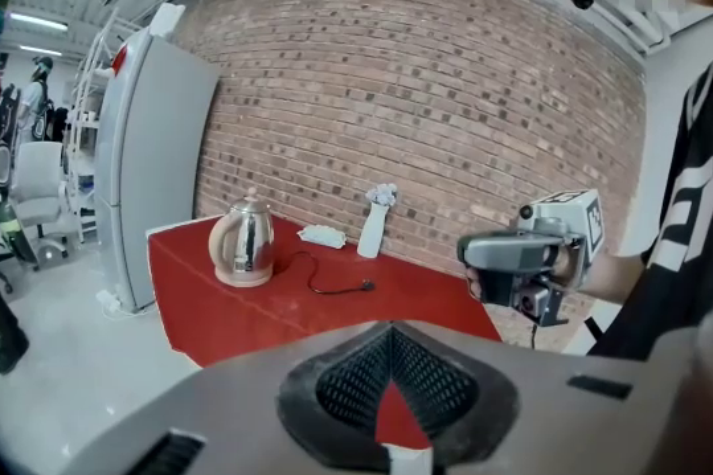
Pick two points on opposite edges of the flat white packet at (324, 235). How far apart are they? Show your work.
Real size: about 20.2 cm
Opposite edges: (302, 230), (346, 241)
Size in the image = sqrt((346 - 302)^2 + (241 - 230)^2) = 45 px
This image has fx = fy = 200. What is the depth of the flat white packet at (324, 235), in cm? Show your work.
Depth = focal length * real size / size in the image = 200 * 20.2 / 45 = 89.8 cm
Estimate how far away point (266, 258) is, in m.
0.481
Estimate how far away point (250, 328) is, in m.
0.335
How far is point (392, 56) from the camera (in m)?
0.813
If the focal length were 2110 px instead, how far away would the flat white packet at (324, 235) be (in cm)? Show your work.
Depth = focal length * real size / size in the image = 2110 * 20.2 / 45 = 947.2 cm
